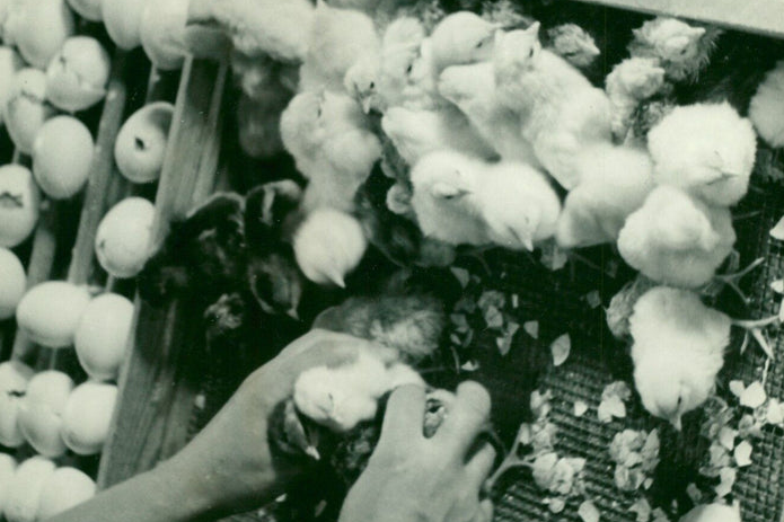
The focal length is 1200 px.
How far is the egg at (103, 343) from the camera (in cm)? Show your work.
Edge pixels: (112, 293), (91, 379)
True size ≈ 7.7 cm
Size in pixels = √((112 - 91)² + (379 - 293)²) = 89 px
Depth = focal length × true size / size in pixels = 1200 × 7.7 / 89 = 103.8 cm
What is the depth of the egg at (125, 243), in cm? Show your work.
Edge pixels: (125, 198), (125, 280)
True size ≈ 7.1 cm
Size in pixels = 280 - 198 = 82 px
Depth = focal length × true size / size in pixels = 1200 × 7.1 / 82 = 103.9 cm
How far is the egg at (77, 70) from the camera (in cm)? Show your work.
Edge pixels: (76, 35), (76, 114)
True size ≈ 7.1 cm
Size in pixels = 114 - 35 = 79 px
Depth = focal length × true size / size in pixels = 1200 × 7.1 / 79 = 107.8 cm
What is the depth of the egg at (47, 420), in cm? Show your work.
Edge pixels: (52, 370), (42, 456)
True size ≈ 7.7 cm
Size in pixels = √((52 - 42)² + (456 - 370)²) = 87 px
Depth = focal length × true size / size in pixels = 1200 × 7.7 / 87 = 106.2 cm
